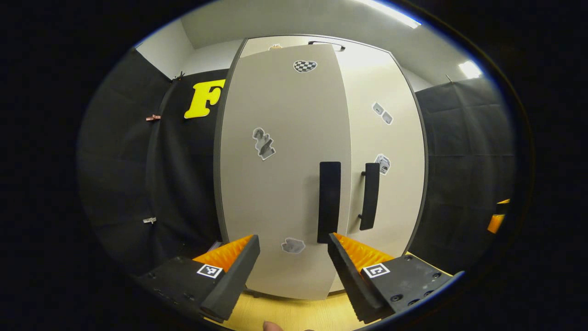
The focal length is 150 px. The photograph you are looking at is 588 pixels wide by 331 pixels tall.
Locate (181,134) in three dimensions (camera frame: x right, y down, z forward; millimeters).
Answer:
(-700, -232, 706)

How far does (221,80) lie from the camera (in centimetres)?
76.6

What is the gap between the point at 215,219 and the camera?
76.0 cm

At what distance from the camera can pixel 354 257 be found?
0.089 m

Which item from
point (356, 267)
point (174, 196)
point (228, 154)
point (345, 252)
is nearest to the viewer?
point (356, 267)

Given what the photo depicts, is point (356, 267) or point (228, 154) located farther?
point (228, 154)

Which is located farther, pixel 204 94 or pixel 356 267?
pixel 204 94

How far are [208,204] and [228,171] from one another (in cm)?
67.2

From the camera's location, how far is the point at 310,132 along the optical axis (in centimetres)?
24.0

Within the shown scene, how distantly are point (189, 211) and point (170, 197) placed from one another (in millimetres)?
162

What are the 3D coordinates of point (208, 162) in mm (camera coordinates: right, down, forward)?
(-499, -30, 762)

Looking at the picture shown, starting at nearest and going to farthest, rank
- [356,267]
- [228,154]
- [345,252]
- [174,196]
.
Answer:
[356,267]
[345,252]
[228,154]
[174,196]

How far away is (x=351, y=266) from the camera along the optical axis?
0.076m

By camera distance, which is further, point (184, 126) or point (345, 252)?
point (184, 126)

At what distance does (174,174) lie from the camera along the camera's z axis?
0.691 m

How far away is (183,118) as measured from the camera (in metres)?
0.706

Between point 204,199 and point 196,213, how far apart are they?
0.419ft

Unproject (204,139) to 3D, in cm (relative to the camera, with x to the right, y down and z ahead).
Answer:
(-53.2, -19.4, 75.5)

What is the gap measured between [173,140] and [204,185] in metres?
0.393

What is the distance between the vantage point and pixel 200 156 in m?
0.748

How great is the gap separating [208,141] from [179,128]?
0.839 ft

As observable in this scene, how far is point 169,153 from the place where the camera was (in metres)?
0.676

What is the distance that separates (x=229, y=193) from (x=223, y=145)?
10.6cm
